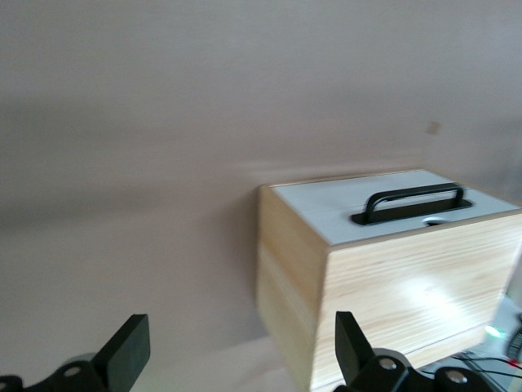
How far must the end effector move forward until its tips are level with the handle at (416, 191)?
257 mm
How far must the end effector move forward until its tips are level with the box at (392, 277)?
213 mm
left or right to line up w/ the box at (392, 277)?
right
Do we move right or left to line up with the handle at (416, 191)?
right
